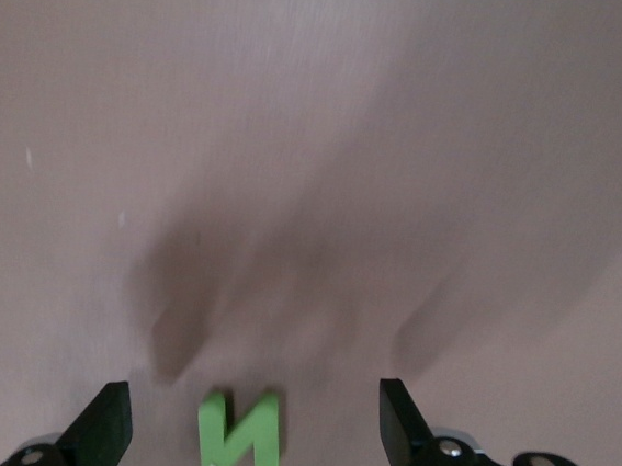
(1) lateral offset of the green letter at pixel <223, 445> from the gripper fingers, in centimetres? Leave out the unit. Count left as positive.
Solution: 1.2
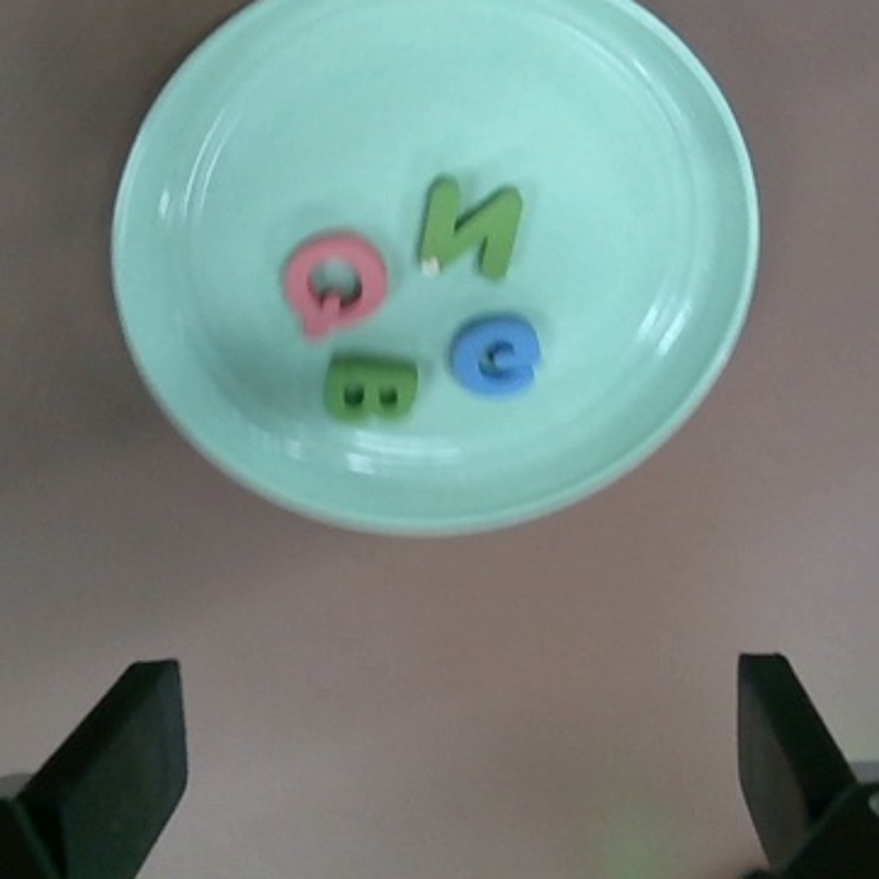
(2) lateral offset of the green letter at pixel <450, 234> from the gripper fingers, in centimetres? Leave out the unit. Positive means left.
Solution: 1.1
